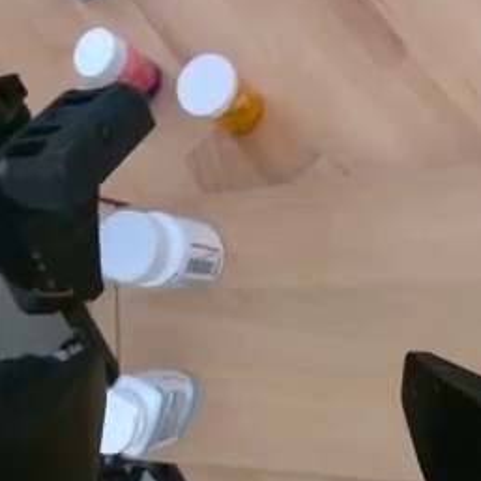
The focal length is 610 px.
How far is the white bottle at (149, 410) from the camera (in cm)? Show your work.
True size ~ 5.3 cm
Endpoints: (144, 453), (155, 372)
Size in the image = sqrt((155 - 144)**2 + (453 - 372)**2) = 82 px
Depth = focal length * true size / size in the image = 610 * 5.3 / 82 = 39.4 cm
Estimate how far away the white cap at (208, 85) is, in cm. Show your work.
True size ~ 4.5 cm
Endpoints: (208, 55), (208, 116)
Size in the image = 116 - 55 = 61 px
Depth = focal length * true size / size in the image = 610 * 4.5 / 61 = 45.0 cm
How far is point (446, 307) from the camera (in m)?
0.369
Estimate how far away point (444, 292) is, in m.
0.371
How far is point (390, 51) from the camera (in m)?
0.439
